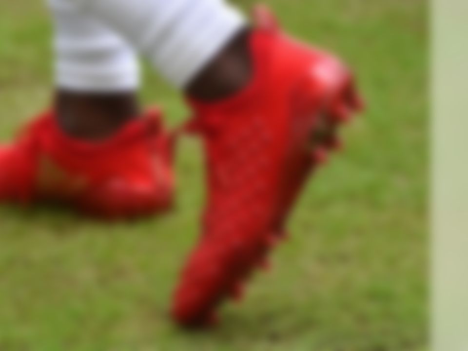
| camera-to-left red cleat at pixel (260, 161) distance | 1.62 metres |
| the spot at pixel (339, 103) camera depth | 1.61 metres |
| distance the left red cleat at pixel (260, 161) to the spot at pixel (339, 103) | 0.09 metres |
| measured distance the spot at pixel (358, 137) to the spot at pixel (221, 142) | 0.54 metres |
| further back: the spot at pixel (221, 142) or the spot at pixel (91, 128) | the spot at pixel (91, 128) |
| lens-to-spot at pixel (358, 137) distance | 2.15 metres |
